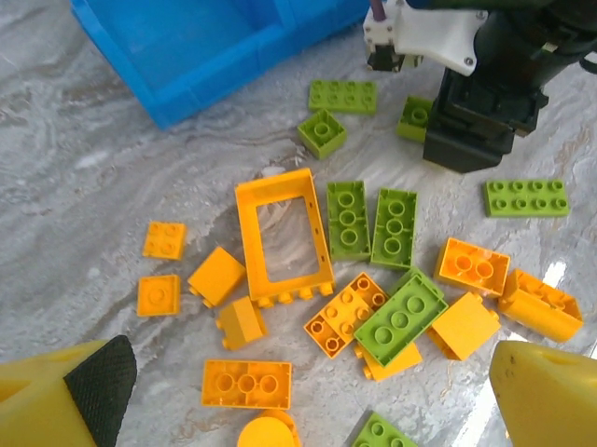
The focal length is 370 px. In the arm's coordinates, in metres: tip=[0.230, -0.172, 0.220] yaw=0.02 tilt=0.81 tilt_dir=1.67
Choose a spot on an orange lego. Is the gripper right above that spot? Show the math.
Orange lego: pixel (535, 304)
Going straight down, the gripper lands at: (331, 360)
Error right in the picture ≈ 0.146 m
Error up in the picture ≈ 0.036 m
Picture right, in the arm's axes = (cos(yaw), sin(yaw)) = (cos(0.02), sin(0.02)) = (1.000, 0.020)
Picture up, in the arm's axes = (-sin(yaw), cos(yaw)) = (-0.020, 1.000)
Move = error right * picture right + error up * picture up = 0.146 * (1.000, 0.020) + 0.036 * (-0.020, 1.000) = (0.145, 0.039) m
Goal = tip + move = (0.230, -0.172) + (0.145, 0.039) = (0.375, -0.133) m
Distance to move = sqrt(0.145^2 + 0.039^2) = 0.150 m
Lined up (within 0.02 m)? 0.150 >= 0.02, so no
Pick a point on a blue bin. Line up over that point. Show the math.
Blue bin: pixel (183, 53)
Going straight down, the gripper lands at: (331, 360)
Error right in the picture ≈ -0.149 m
Error up in the picture ≈ 0.306 m
Picture right, in the arm's axes = (cos(yaw), sin(yaw)) = (cos(0.02), sin(0.02)) = (1.000, 0.020)
Picture up, in the arm's axes = (-sin(yaw), cos(yaw)) = (-0.020, 1.000)
Move = error right * picture right + error up * picture up = -0.149 * (1.000, 0.020) + 0.306 * (-0.020, 1.000) = (-0.155, 0.303) m
Goal = tip + move = (0.230, -0.172) + (-0.155, 0.303) = (0.075, 0.131) m
Distance to move = sqrt((-0.155)^2 + 0.303^2) = 0.340 m
Lined up already (within 0.02 m)? 0.340 >= 0.02, so no
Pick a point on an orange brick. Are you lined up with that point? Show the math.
Orange brick: pixel (159, 298)
Going straight down, the gripper lands at: (331, 360)
Error right in the picture ≈ -0.139 m
Error up in the picture ≈ 0.048 m
Picture right, in the arm's axes = (cos(yaw), sin(yaw)) = (cos(0.02), sin(0.02)) = (1.000, 0.020)
Picture up, in the arm's axes = (-sin(yaw), cos(yaw)) = (-0.020, 1.000)
Move = error right * picture right + error up * picture up = -0.139 * (1.000, 0.020) + 0.048 * (-0.020, 1.000) = (-0.140, 0.045) m
Goal = tip + move = (0.230, -0.172) + (-0.140, 0.045) = (0.090, -0.127) m
Distance to move = sqrt((-0.140)^2 + 0.045^2) = 0.147 m
Lined up (within 0.02 m)? 0.147 >= 0.02, so no
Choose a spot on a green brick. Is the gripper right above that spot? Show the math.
Green brick: pixel (508, 197)
Going straight down, the gripper lands at: (331, 360)
Error right in the picture ≈ 0.154 m
Error up in the picture ≈ 0.129 m
Picture right, in the arm's axes = (cos(yaw), sin(yaw)) = (cos(0.02), sin(0.02)) = (1.000, 0.020)
Picture up, in the arm's axes = (-sin(yaw), cos(yaw)) = (-0.020, 1.000)
Move = error right * picture right + error up * picture up = 0.154 * (1.000, 0.020) + 0.129 * (-0.020, 1.000) = (0.151, 0.132) m
Goal = tip + move = (0.230, -0.172) + (0.151, 0.132) = (0.381, -0.040) m
Distance to move = sqrt(0.151^2 + 0.132^2) = 0.201 m
Lined up (within 0.02 m)? 0.201 >= 0.02, so no
